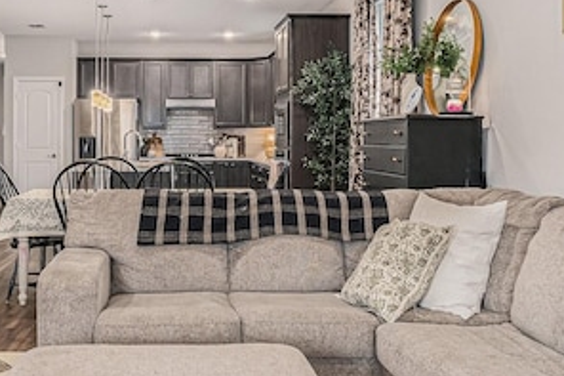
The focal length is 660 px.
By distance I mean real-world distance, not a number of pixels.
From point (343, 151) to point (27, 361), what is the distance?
16.6 feet

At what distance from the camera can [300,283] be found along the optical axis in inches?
131

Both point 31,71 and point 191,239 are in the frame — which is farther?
point 31,71

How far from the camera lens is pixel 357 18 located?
6.30 meters

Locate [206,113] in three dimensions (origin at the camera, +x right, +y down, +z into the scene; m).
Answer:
(-1.23, -1.20, 10.45)

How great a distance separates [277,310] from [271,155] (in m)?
7.09

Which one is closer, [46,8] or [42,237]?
[42,237]

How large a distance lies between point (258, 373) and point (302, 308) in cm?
80

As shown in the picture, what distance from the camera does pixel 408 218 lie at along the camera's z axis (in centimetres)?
344

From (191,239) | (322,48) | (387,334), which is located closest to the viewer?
(387,334)

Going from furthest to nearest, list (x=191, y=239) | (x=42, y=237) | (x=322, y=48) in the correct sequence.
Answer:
(x=322, y=48) → (x=42, y=237) → (x=191, y=239)

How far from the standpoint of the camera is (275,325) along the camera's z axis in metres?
2.84

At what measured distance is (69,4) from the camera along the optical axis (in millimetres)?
7180

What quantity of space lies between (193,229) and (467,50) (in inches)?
81.3

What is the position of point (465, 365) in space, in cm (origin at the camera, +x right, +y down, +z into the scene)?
(57, 55, 227)

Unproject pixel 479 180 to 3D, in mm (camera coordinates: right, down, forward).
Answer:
(1126, -60, 4048)

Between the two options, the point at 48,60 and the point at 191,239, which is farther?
the point at 48,60

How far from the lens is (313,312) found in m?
2.89

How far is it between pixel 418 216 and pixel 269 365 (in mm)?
1358

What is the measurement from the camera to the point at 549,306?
2576 mm

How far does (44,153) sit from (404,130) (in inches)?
283

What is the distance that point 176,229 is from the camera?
3.36 metres

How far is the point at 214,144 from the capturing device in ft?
34.5
